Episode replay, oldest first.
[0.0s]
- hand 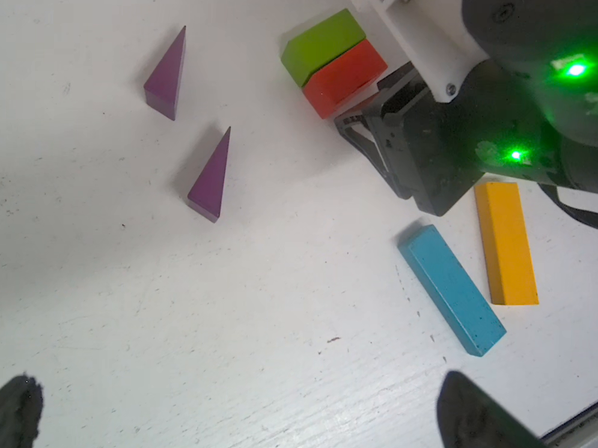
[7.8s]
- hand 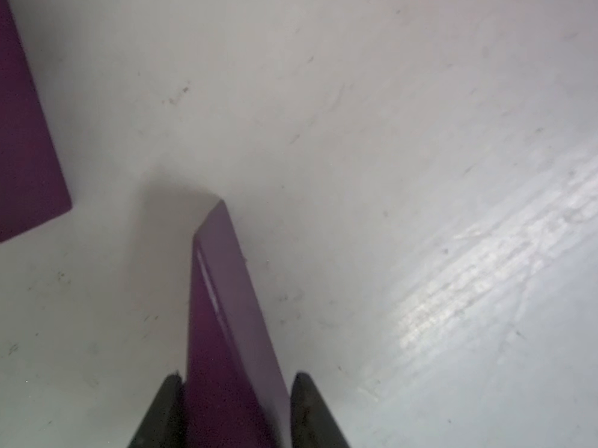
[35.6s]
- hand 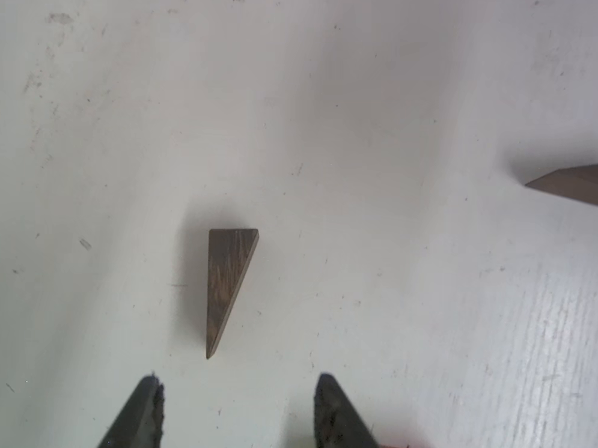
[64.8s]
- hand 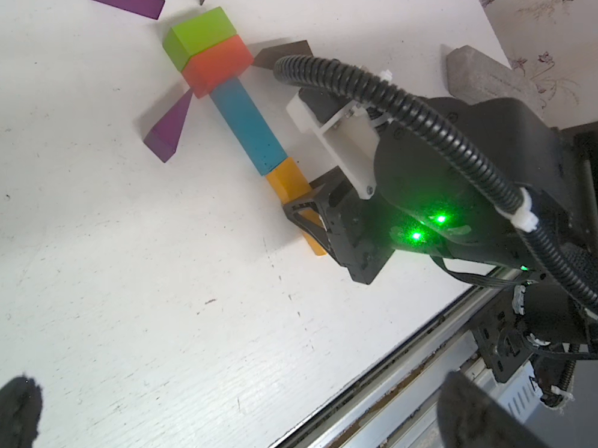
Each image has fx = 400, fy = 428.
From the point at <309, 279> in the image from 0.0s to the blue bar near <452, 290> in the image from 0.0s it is 0.107 meters.
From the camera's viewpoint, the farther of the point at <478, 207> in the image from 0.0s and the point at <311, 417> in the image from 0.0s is the point at <478, 207> in the image from 0.0s.
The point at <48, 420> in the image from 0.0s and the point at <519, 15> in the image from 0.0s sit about 0.313 meters from each other.
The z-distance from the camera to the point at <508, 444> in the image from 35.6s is 0.234 meters.
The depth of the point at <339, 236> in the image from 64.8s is 0.304 meters.
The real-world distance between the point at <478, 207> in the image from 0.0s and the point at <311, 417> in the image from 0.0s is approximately 0.205 meters.
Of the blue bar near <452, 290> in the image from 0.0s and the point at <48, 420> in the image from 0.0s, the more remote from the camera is the blue bar near <452, 290> in the image from 0.0s.
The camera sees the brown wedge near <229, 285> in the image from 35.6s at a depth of 0.212 meters.
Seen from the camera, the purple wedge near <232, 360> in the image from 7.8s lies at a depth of 0.085 meters.
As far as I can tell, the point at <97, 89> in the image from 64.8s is 0.308 meters from the camera.
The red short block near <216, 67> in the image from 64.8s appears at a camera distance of 0.344 meters.
